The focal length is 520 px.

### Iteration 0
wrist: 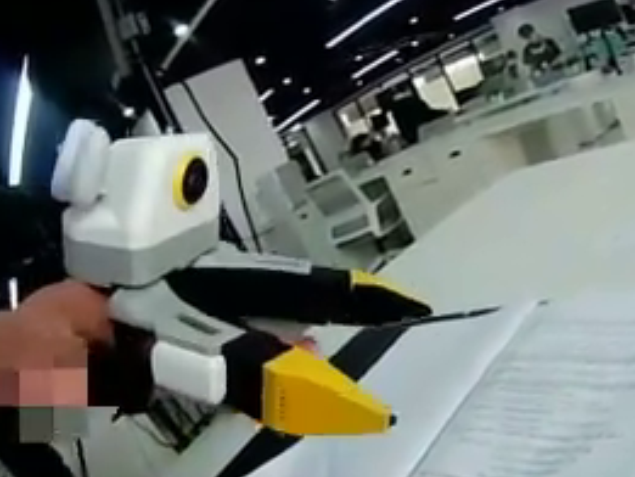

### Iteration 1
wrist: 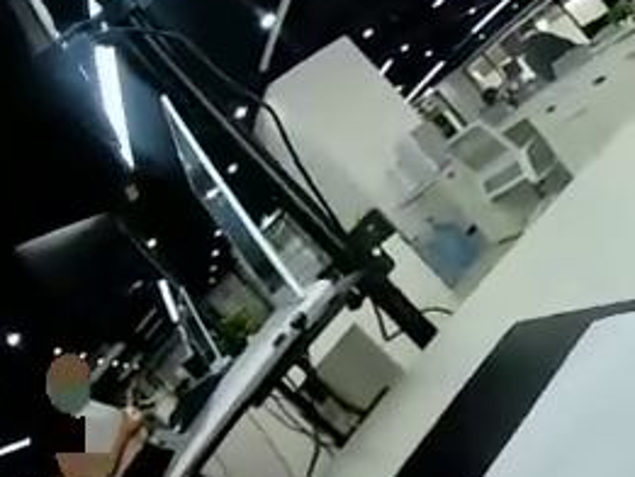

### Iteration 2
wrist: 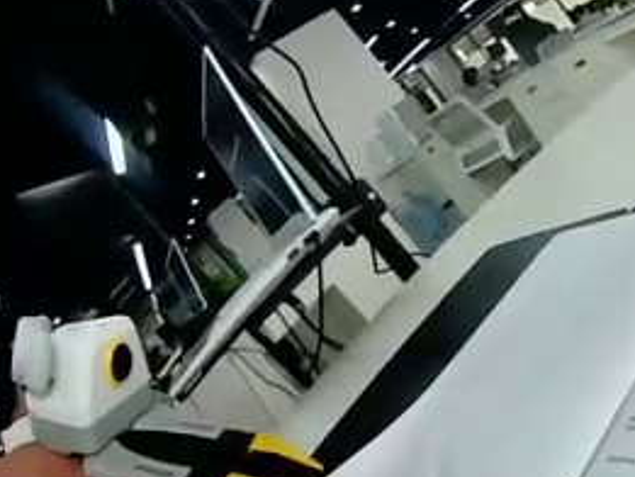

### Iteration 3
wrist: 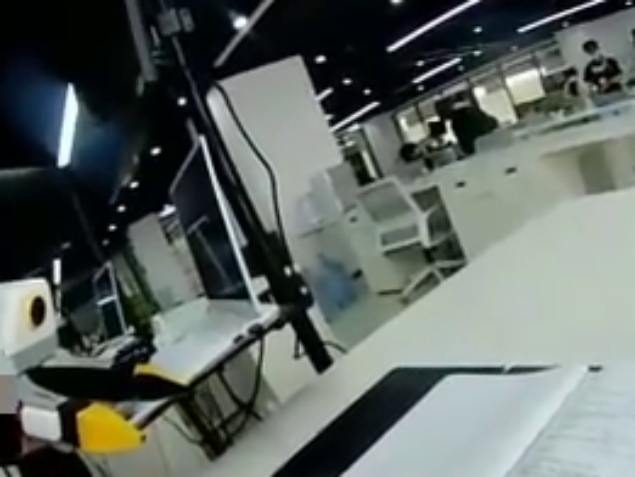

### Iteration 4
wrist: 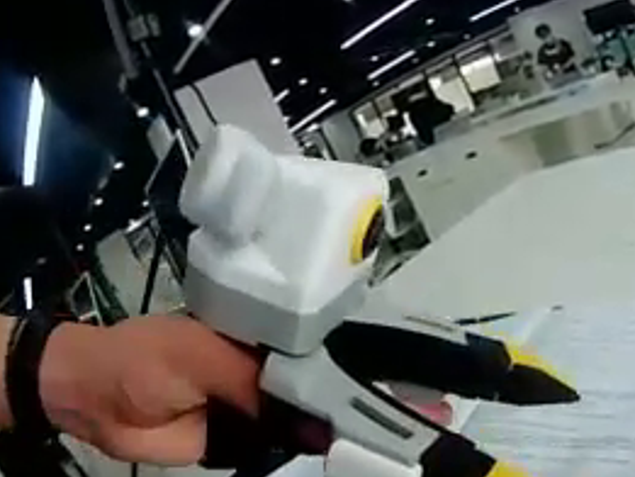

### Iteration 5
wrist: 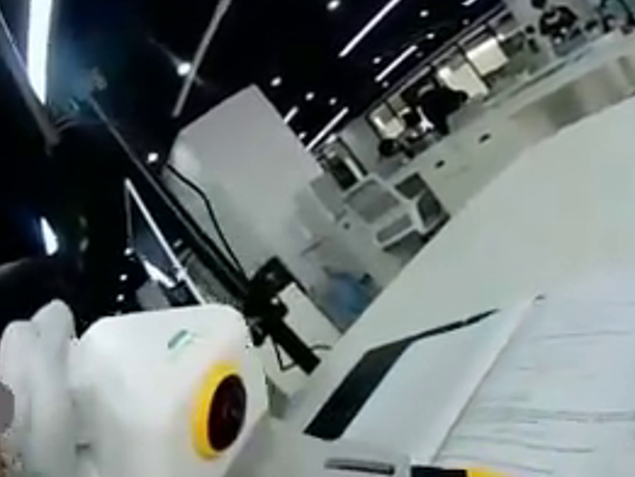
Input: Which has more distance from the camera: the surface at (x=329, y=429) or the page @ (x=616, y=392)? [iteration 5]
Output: The surface at (x=329, y=429).
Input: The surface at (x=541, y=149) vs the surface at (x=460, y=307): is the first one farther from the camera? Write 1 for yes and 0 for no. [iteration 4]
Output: 1
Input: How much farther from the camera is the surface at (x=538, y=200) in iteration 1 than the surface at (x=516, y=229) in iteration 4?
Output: 2331 millimetres.
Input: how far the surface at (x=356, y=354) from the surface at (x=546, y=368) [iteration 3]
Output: 362 millimetres.
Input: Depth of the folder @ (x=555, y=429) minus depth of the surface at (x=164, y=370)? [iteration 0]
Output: 79 millimetres.
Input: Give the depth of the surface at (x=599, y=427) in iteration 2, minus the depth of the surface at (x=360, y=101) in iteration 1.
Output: -4530 millimetres.
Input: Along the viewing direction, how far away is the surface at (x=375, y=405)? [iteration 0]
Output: 177 millimetres.
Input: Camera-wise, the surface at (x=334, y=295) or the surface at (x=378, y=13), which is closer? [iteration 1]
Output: The surface at (x=334, y=295).
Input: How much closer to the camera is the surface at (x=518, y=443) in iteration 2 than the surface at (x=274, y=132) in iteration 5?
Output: 4921 millimetres.
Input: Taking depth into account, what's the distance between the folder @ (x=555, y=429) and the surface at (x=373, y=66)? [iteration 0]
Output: 6030 millimetres.
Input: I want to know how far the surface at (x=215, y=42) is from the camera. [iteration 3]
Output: 4401 millimetres.
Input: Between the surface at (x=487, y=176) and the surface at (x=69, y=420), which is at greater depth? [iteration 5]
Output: The surface at (x=487, y=176).
